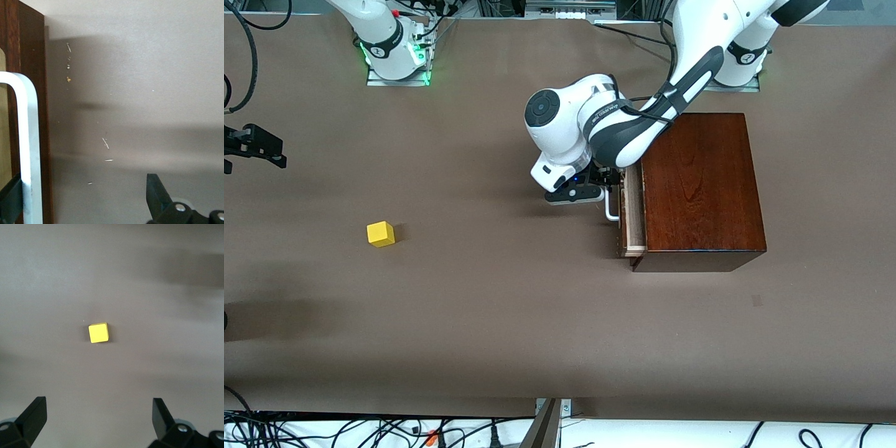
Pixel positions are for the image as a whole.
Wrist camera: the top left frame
* **the handle located at column 29, row 131 lateral side:** left
